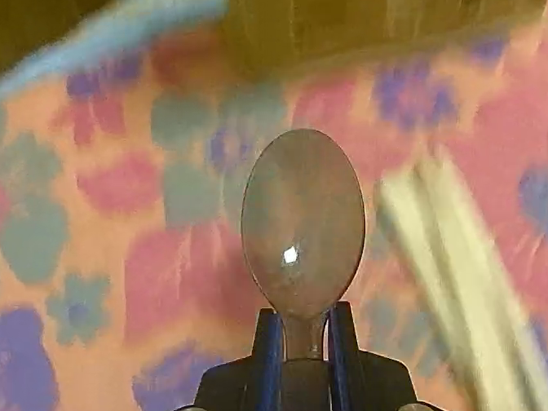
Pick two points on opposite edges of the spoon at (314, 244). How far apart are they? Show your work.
Real size ≈ 3.4 cm
Endpoints: (242, 244), (363, 244)
Apparent size = 363 - 242 = 121 px
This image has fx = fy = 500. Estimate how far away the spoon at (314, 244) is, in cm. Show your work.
Distance = focal length * real size / apparent size = 500 * 3.4 / 121 = 14.0 cm
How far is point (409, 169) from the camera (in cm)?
19.7
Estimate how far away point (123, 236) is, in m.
0.177
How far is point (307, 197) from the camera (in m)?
0.143
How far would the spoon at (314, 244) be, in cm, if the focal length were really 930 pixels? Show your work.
Distance = focal length * real size / apparent size = 930 * 3.4 / 121 = 26.1 cm
